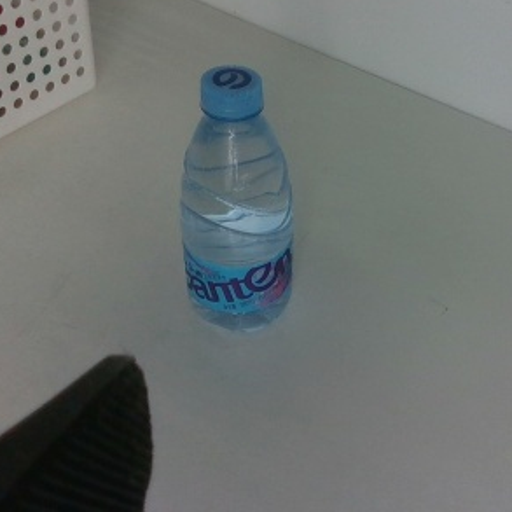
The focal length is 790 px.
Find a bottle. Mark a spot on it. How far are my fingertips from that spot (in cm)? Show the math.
Where the fingertips would meet: at (395, 406), depth ≈ 11.9 cm
Bottle: at (236, 194), depth ≈ 40.9 cm
Ahead = object depth - fingertip depth = 40.9 - 11.9 = 29.0 cm
Right of the fingertips ≈ -6.6 cm
Down from the fingertips ≈ -3.2 cm
Distance = √(ahead² + right² + down²) = √(29.0² + (-6.6)² + (-3.2)²) = 29.9 cm
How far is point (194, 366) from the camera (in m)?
0.461
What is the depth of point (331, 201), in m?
0.583
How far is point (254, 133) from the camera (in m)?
0.402
